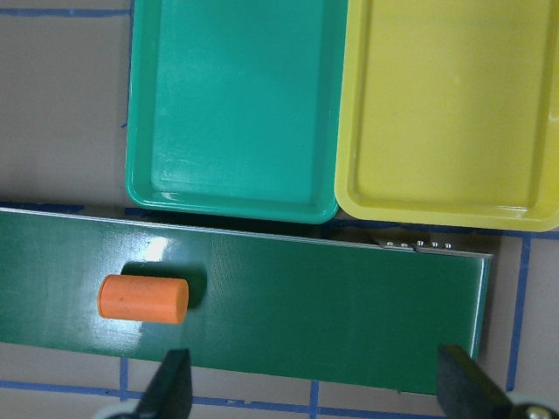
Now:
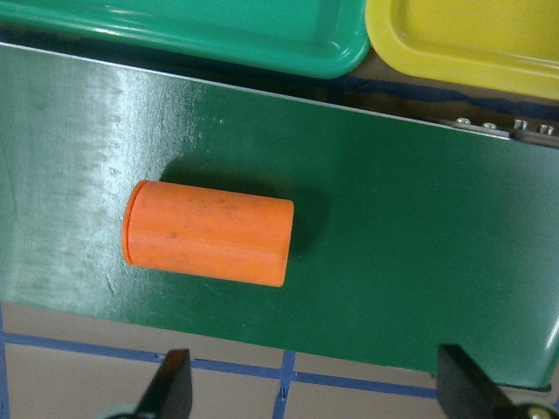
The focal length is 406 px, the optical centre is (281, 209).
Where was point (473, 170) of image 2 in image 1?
[396, 268]
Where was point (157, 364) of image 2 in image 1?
[227, 407]
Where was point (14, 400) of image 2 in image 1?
out of view
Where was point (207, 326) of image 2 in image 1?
[262, 367]
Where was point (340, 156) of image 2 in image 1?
[326, 266]
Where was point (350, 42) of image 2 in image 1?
[328, 204]
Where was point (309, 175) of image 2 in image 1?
[312, 277]
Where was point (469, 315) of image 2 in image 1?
[411, 350]
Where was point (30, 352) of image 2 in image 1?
hidden
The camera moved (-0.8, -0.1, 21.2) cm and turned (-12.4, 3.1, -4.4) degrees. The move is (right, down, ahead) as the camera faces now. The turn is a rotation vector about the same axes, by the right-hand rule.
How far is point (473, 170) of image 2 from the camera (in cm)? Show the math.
Match in image 1: (396, 268)
Lens distortion: small
With the camera's turn undone = (396, 268) rotated by (12.4, -3.1, 4.4) degrees = (370, 187)
Disparity in x = 370 - 473 = -103 px
Pixels from centre = 370 - 281 = 89 px
Depth = (focal length * move right - pixels from centre * move ahead) / disparity = (406 * (-0.8) - 89 * 21.2) / (-103) = (-324.8 - 1886.8) / (-103) = -2211.6 / (-103) = 21.5 cm
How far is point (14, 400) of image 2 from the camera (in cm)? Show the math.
Match in image 1: out of view, so can't triangulate
Depth ~ 35.9 cm
